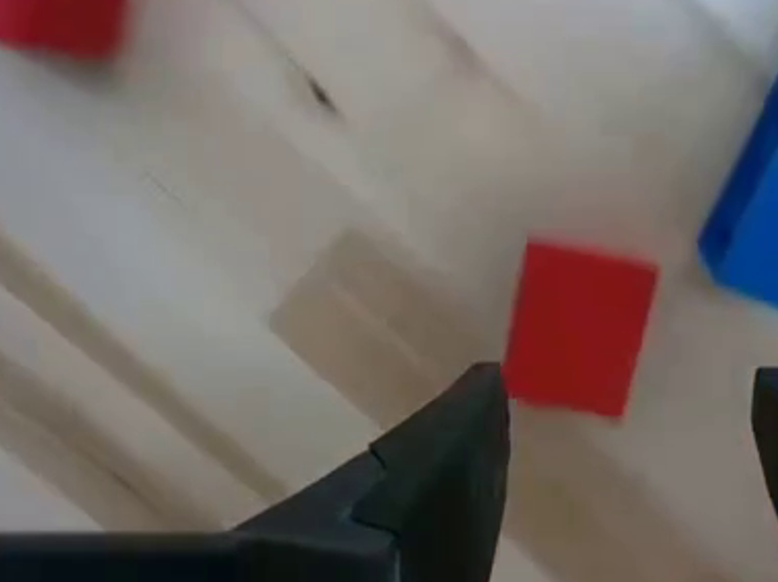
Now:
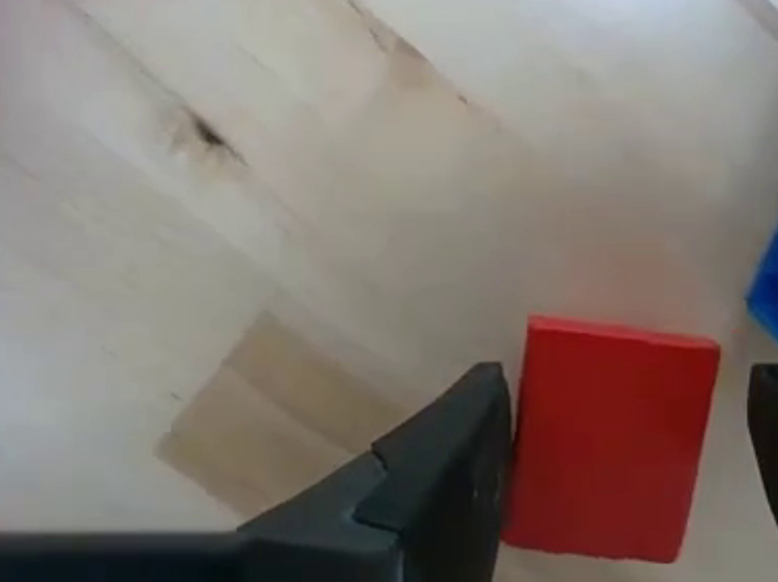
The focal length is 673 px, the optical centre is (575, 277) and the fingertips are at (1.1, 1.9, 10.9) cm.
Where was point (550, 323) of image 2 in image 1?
[546, 240]
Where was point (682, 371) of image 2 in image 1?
[633, 278]
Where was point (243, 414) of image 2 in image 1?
[329, 300]
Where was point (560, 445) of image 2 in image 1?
[548, 325]
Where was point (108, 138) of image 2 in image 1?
[250, 93]
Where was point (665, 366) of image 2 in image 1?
[621, 274]
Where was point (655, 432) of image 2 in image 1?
[611, 326]
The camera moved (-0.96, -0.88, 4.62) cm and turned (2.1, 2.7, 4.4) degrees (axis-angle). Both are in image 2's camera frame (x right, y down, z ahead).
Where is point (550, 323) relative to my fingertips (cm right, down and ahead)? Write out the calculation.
Match in image 1: (546, 240)
Lens distortion: small
Without the rotation = (546, 240) rotated by (-2.1, -2.7, -4.4) degrees = (512, 268)
Disparity in y = 268 − 323 = -55 px
Pixels from centre = 268 − 277 = -9 px
Depth = (focal length × move down − pixels from centre × move ahead) / disparity = (673 × (-0.88) − (-9) × 4.62) / (-55) = (-592.24 − (-41.58)) / (-55) = -550.66 / (-55) = 10.0 cm
Right of the camera = (x − centre x) × depth / focal length = (550 − 575) × 10.0 / 673 = -0.4 cm
Down from the camera = (y − centre y) × depth / focal length = (323 − 277) × 10.0 / 673 = 0.7 cm
Offset = (right, down, depth) − fingertips = (-0.4, 0.7, 10.0) − (1.1, 1.9, 10.9) = (-1.5, -1.2, -0.9) cm
If I closed now, would that point be between the fingertips? maybe
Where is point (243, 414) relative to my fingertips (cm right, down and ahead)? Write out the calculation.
Match in image 1: (329, 300)
Lens distortion: small
Without the rotation = (329, 300) rotated by (-2.1, -2.7, -4.4) degrees = (295, 346)
Disparity in y = 346 − 414 = -68 px
Pixels from centre = 346 − 277 = 69 px
Depth = (focal length × move down − pixels from centre × move ahead) / disparity = (673 × (-0.88) − 69 × 4.62) / (-68) = (-592.24 − 318.78) / (-68) = -911.02 / (-68) = 13.4 cm
Right of the camera = (x − centre x) × depth / focal length = (243 − 575) × 13.4 / 673 = -6.6 cm
Down from the camera = (y − centre y) × depth / focal length = (414 − 277) × 13.4 / 673 = 2.7 cm
Offset = (right, down, depth) − fingertips = (-6.6, 2.7, 13.4) − (1.1, 1.9, 10.9) = (-7.7, 0.8, 2.5) cm
If I closed now, would that point be between the fingertips? no
